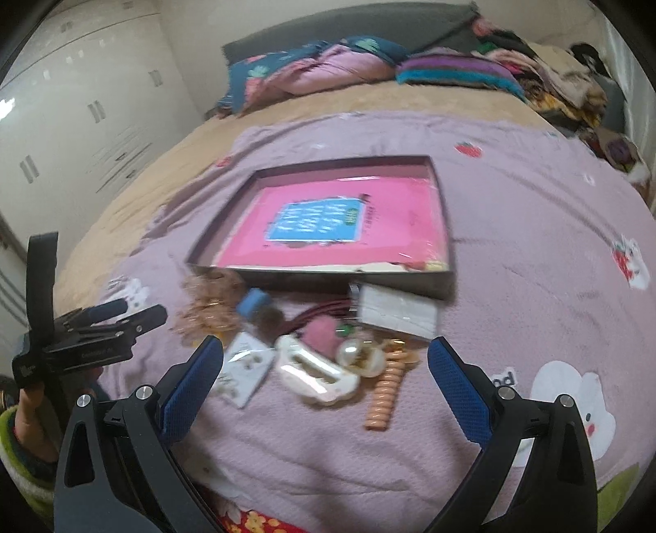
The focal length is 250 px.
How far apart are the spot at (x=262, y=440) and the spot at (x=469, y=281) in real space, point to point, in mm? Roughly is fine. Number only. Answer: 244
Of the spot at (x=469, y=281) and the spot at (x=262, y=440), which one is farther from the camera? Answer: spot at (x=469, y=281)
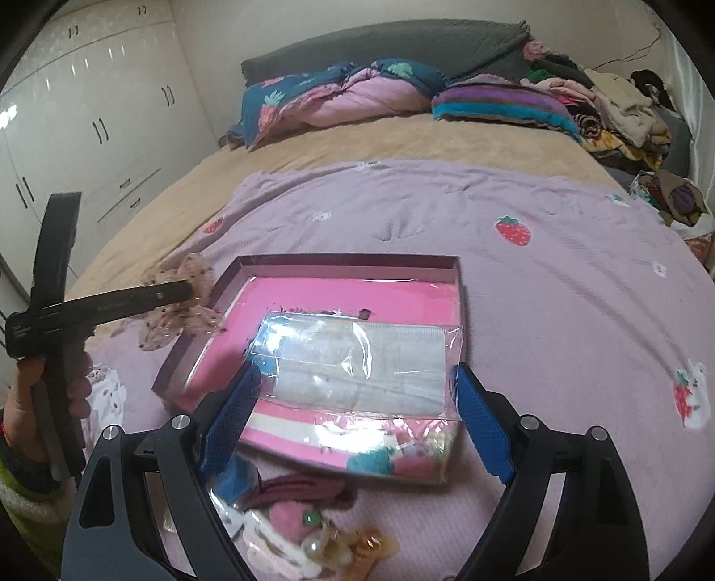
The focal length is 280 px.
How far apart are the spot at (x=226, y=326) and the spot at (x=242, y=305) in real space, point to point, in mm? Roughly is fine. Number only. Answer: 38
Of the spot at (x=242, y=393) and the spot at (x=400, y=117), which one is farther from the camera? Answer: spot at (x=400, y=117)
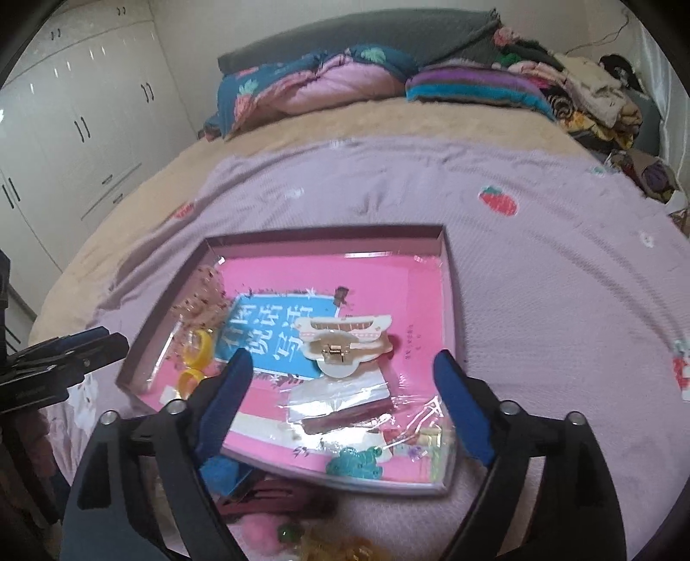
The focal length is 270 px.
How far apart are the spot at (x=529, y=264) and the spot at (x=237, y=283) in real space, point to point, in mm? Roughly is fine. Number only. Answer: 330
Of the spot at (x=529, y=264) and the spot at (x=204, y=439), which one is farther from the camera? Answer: spot at (x=529, y=264)
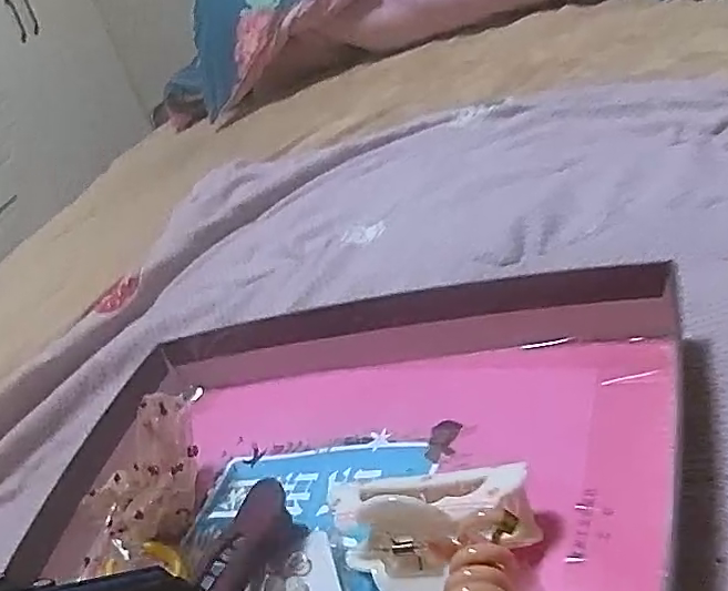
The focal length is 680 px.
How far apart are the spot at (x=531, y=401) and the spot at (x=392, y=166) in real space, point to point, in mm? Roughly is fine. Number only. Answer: 351
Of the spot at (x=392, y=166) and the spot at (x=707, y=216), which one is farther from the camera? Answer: spot at (x=392, y=166)
